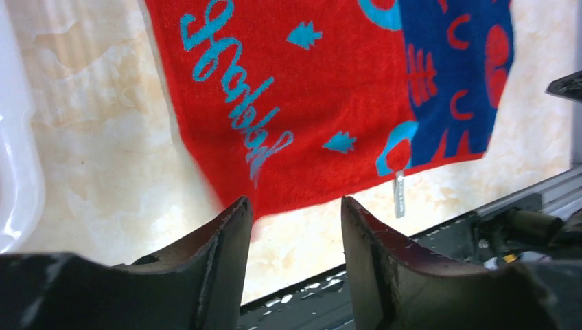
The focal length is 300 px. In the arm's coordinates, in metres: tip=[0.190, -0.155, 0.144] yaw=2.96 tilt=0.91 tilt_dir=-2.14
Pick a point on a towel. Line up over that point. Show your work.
Towel: at (334, 93)
Spot straight below the gripper: (231, 179)
Gap right in the image: about 0.107 m
Gap up in the image: about 0.086 m
Image right, in the arm's axes = (cos(yaw), sin(yaw)) = (cos(2.96), sin(2.96)) = (-0.984, 0.181)
Image up, in the arm's axes = (-sin(yaw), cos(yaw)) = (-0.181, -0.984)
Move = gap right * image right + gap up * image up = 0.107 * (-0.984, 0.181) + 0.086 * (-0.181, -0.984) = (-0.121, -0.065) m
Target = tip + move = (0.190, -0.155) + (-0.121, -0.065) = (0.069, -0.220) m
Distance to move = sqrt((-0.121)^2 + (-0.065)^2) = 0.137 m
Lined up already (within 0.02 m)? 0.137 >= 0.02, so no
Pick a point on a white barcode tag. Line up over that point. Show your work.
White barcode tag: at (399, 182)
Spot straight below the gripper: (231, 179)
Gap right in the image: about 0.212 m
Gap up in the image: about -0.014 m
Image right, in the arm's axes = (cos(yaw), sin(yaw)) = (cos(2.96), sin(2.96)) = (-0.984, 0.181)
Image up, in the arm's axes = (-sin(yaw), cos(yaw)) = (-0.181, -0.984)
Move = gap right * image right + gap up * image up = 0.212 * (-0.984, 0.181) + (-0.014) * (-0.181, -0.984) = (-0.206, 0.052) m
Target = tip + move = (0.190, -0.155) + (-0.206, 0.052) = (-0.016, -0.103) m
Distance to move = sqrt((-0.206)^2 + 0.052^2) = 0.212 m
Lined up already (within 0.02 m)? 0.212 >= 0.02, so no
